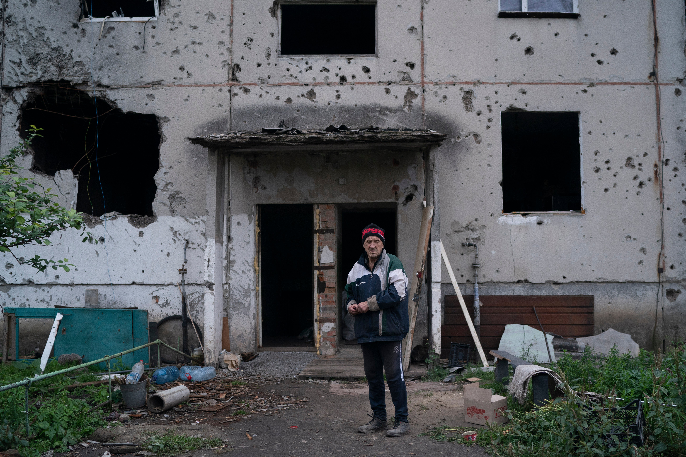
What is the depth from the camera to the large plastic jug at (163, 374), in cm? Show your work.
Edge pixels: (151, 378), (178, 372)
Physical size across the view ≈ 37.2 cm
Size in the image = √((178 - 151)² + (378 - 372)²) = 28 px
Focal length ≈ 490 px
Depth = focal length · physical size / size in the image = 490 · 37.2 / 28 = 651.0 cm
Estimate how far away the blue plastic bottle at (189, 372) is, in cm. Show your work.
Edge pixels: (179, 368), (200, 368)
Physical size across the view ≈ 28.4 cm
Size in the image = 200 - 179 = 21 px
Depth = focal length · physical size / size in the image = 490 · 28.4 / 21 = 662.7 cm
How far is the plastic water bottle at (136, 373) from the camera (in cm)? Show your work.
Edge pixels: (141, 360), (128, 384)
Physical size across the view ≈ 31.9 cm
Size in the image = √((141 - 128)² + (384 - 360)²) = 27 px
Depth = focal length · physical size / size in the image = 490 · 31.9 / 27 = 578.9 cm
